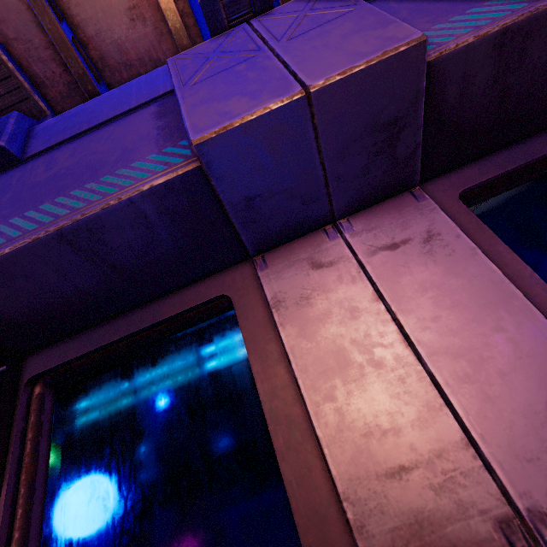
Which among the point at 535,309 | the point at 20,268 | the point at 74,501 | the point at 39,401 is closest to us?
the point at 535,309

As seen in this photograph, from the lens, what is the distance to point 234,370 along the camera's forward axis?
139 centimetres

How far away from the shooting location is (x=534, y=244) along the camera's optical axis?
133 cm

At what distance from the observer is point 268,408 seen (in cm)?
110

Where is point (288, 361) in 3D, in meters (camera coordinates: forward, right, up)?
(1.06, 0.06, -0.34)

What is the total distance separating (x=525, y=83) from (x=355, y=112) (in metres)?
0.89

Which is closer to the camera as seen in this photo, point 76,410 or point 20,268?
point 20,268

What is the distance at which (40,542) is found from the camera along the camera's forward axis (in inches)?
48.4

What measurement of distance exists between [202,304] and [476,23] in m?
1.70

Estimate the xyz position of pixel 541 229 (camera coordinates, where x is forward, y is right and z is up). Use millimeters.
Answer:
(1355, 1328, 218)

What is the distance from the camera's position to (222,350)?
4.78 feet

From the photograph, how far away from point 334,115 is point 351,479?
1.22 metres

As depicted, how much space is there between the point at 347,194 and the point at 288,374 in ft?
2.72

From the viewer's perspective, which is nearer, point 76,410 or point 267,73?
point 267,73

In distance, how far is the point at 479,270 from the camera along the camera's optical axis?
1.04 metres

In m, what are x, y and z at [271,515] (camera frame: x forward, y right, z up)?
(1.08, -0.01, -0.96)

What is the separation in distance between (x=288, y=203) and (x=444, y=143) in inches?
32.8

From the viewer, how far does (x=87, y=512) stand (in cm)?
124

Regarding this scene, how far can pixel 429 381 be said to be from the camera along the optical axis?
913 millimetres

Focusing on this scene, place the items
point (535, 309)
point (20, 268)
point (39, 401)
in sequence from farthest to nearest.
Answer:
point (39, 401) → point (20, 268) → point (535, 309)

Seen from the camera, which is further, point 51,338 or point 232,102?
point 51,338

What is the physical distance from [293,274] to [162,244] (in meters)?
0.63

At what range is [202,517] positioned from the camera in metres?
1.13
